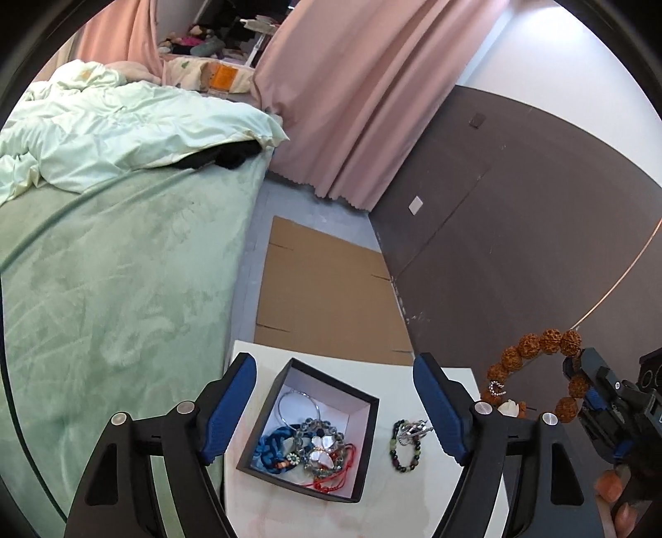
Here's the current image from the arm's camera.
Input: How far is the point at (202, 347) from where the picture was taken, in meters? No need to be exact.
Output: Approx. 0.25 m.
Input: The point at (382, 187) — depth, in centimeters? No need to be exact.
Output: Approx. 154 cm.
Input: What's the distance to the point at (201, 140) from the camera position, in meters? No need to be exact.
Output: Approx. 0.45 m.
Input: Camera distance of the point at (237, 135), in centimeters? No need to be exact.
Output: Approx. 50 cm.
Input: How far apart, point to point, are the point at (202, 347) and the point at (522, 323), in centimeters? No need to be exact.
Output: Approx. 83 cm.
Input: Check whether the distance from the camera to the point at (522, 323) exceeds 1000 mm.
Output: Nope.
